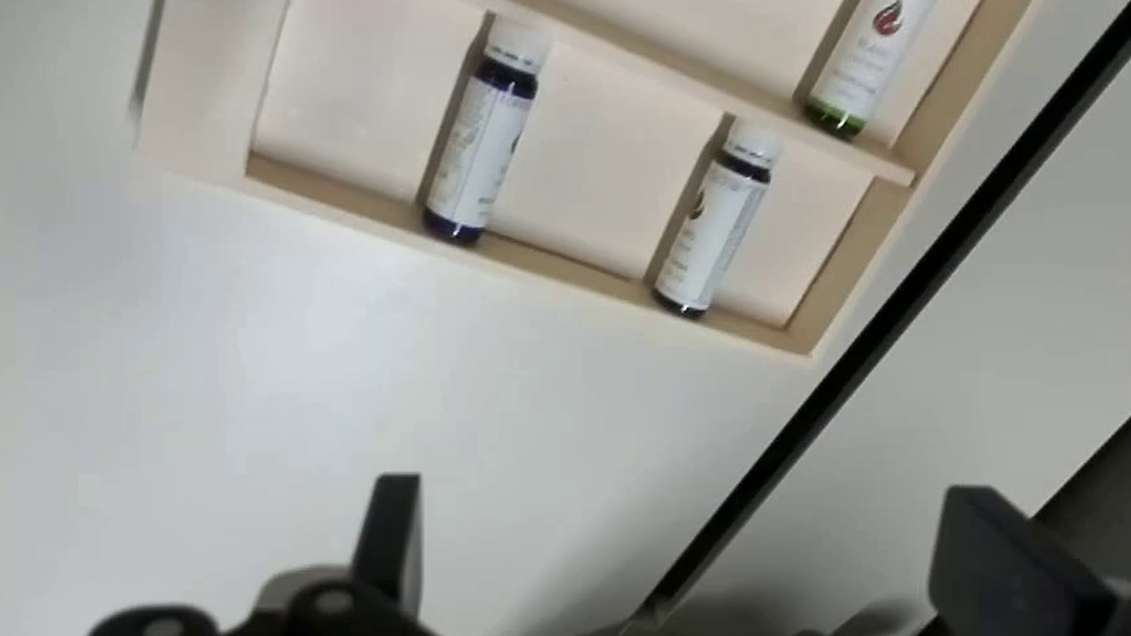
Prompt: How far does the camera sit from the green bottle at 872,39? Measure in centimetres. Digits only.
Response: 34.7

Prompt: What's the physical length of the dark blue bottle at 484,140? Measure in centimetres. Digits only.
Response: 7.8

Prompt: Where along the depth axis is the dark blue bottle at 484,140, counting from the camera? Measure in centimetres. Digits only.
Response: 34.1

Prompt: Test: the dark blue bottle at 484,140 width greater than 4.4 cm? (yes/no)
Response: no

